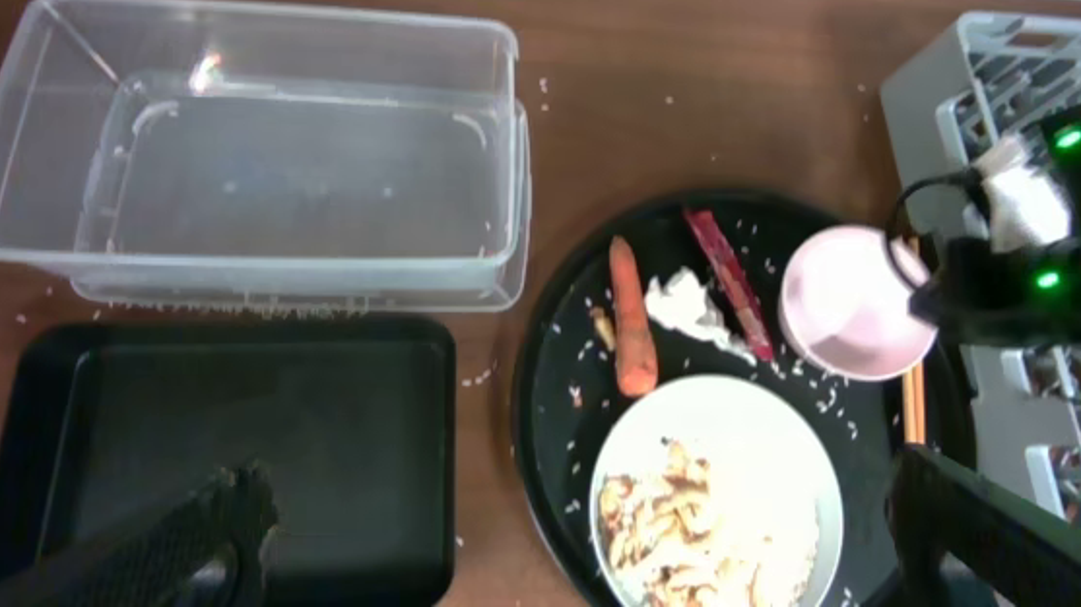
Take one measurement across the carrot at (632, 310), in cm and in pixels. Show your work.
True size ≈ 11.6 cm
Edge pixels: (628, 248), (639, 397)
Size in pixels = sqrt((639 - 628)^2 + (397 - 248)^2) = 149 px
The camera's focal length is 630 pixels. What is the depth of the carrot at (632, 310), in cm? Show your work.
Distance = focal length * true size / size in pixels = 630 * 11.6 / 149 = 49.0 cm
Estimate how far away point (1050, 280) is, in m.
0.339
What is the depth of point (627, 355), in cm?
46.4
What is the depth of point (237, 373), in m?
0.444
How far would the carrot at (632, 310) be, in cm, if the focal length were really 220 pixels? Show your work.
Distance = focal length * true size / size in pixels = 220 * 11.6 / 149 = 17.1 cm
